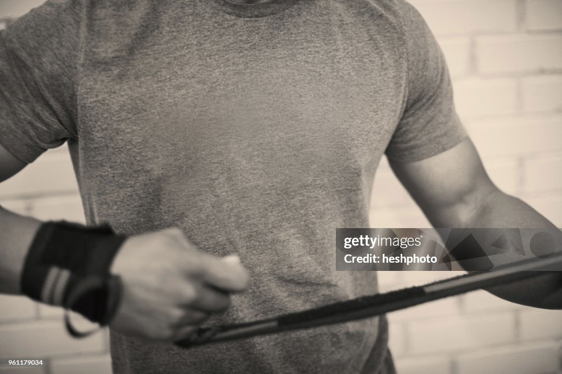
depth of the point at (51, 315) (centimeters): 89
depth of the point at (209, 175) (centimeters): 60
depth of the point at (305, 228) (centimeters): 64
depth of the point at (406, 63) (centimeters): 66
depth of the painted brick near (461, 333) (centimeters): 103
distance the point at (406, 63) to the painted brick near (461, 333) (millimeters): 634
